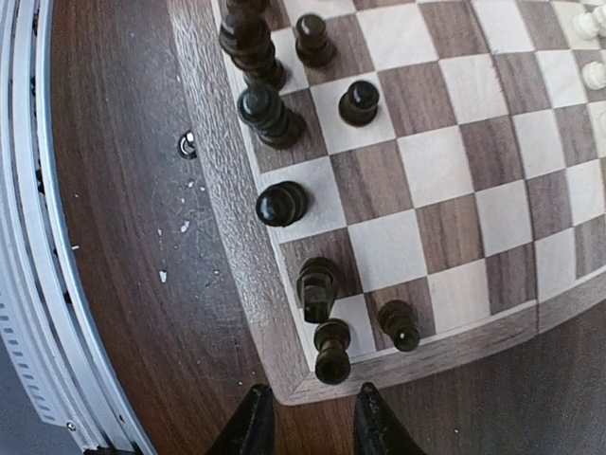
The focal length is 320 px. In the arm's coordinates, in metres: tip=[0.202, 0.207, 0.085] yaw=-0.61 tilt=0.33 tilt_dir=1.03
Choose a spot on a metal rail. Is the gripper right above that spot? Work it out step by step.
Metal rail: at (28, 237)
Where the gripper would land: (314, 369)
Error right in the image ≈ -0.203 m
Error up in the image ≈ 0.043 m
Image right, in the arm's axes = (cos(yaw), sin(yaw)) = (cos(-0.61), sin(-0.61)) = (0.820, -0.573)
Image up, in the arm's axes = (-sin(yaw), cos(yaw)) = (0.573, 0.820)
Move = error right · image right + error up · image up = -0.203 · (0.820, -0.573) + 0.043 · (0.573, 0.820) = (-0.142, 0.152) m
Target = tip + move = (0.202, 0.207) + (-0.142, 0.152) = (0.060, 0.359) m
Distance to move = √((-0.142)² + 0.152²) = 0.208 m
Lined up (within 0.02 m)? 0.208 ≥ 0.02, so no
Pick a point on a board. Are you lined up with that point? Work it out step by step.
Board: at (237, 246)
Where the gripper would land: (314, 369)
Error right in the image ≈ -0.033 m
Error up in the image ≈ 0.043 m
Image right, in the arm's axes = (cos(yaw), sin(yaw)) = (cos(-0.61), sin(-0.61)) = (0.820, -0.573)
Image up, in the arm's axes = (-sin(yaw), cos(yaw)) = (0.573, 0.820)
Move = error right · image right + error up · image up = -0.033 · (0.820, -0.573) + 0.043 · (0.573, 0.820) = (-0.002, 0.054) m
Target = tip + move = (0.202, 0.207) + (-0.002, 0.054) = (0.200, 0.261) m
Distance to move = √((-0.002)² + 0.054²) = 0.054 m
Lined up (within 0.02 m)? 0.054 ≥ 0.02, so no
